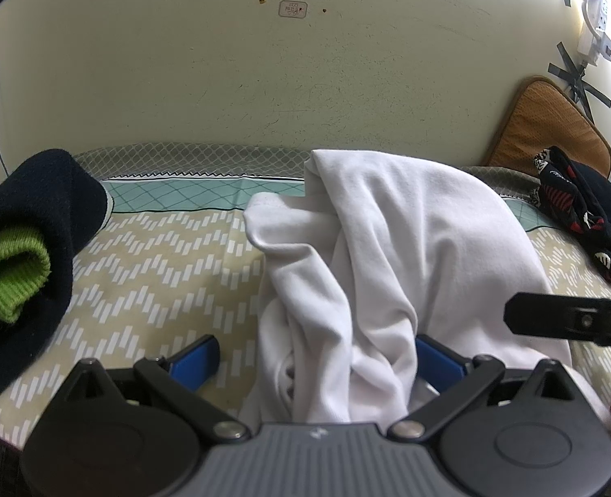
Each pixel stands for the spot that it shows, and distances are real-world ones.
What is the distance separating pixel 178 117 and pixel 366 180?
13.01 inches

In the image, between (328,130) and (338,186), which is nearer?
(338,186)

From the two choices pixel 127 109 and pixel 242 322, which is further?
pixel 127 109

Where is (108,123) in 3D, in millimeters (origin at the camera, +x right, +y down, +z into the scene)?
(-286, -184, 350)

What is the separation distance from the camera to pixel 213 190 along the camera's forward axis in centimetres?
30.2

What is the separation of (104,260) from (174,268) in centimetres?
6.6

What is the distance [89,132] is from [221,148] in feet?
0.723

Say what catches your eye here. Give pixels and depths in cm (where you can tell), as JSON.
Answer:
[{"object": "orange cushion", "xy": [550, 132], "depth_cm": 35.7}, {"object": "white garment", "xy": [392, 249], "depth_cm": 13.2}, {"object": "dark patterned garment", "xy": [584, 217]}, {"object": "patterned bed sheet", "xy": [148, 281], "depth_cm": 18.8}]

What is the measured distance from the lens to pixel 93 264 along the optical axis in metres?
0.198

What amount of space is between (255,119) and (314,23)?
0.149 metres

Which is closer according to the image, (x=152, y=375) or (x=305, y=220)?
(x=152, y=375)

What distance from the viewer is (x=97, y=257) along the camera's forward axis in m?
0.204

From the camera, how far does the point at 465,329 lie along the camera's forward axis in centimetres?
13.7

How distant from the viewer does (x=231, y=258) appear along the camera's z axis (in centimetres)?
21.4

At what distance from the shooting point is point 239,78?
340 millimetres

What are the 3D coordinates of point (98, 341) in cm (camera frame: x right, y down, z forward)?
(-12.2, 5.2, 14.4)

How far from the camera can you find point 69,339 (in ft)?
0.466

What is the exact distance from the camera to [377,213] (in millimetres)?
134
